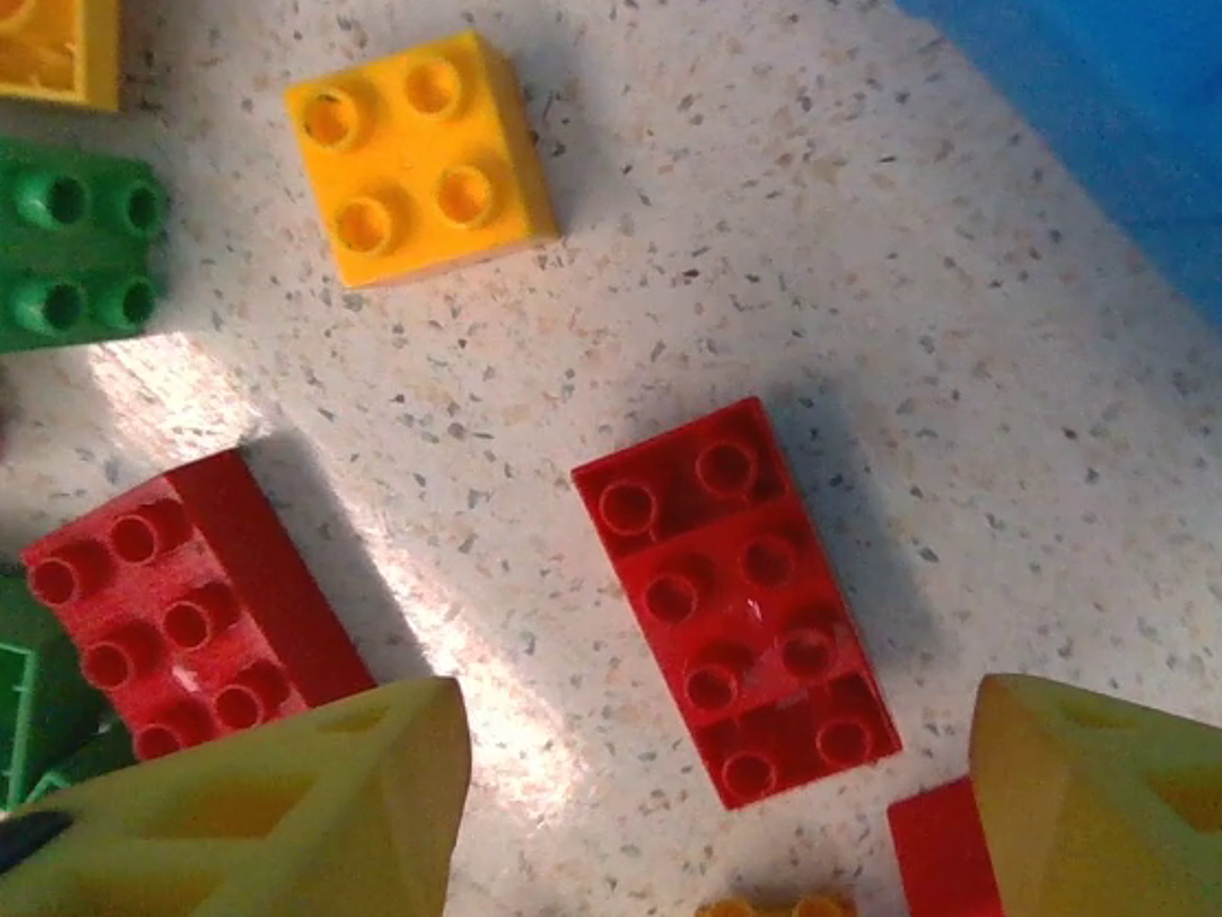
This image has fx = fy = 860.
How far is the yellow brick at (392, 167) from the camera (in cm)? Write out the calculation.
True size: about 3.4 cm
Edge pixels: (313, 190), (527, 130)
Size in the image = sqrt((527 - 313)^2 + (190 - 130)^2) = 222 px
Distance = focal length * true size / size in the image = 860 * 3.4 / 222 = 13.2 cm
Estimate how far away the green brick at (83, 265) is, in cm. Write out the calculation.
True size: about 3.0 cm
Edge pixels: (83, 152), (83, 343)
Size in the image = 343 - 152 = 191 px
Distance = focal length * true size / size in the image = 860 * 3.0 / 191 = 13.5 cm
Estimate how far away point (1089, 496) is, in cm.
14.9
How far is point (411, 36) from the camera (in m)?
0.14
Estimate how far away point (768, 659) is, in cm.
13.7
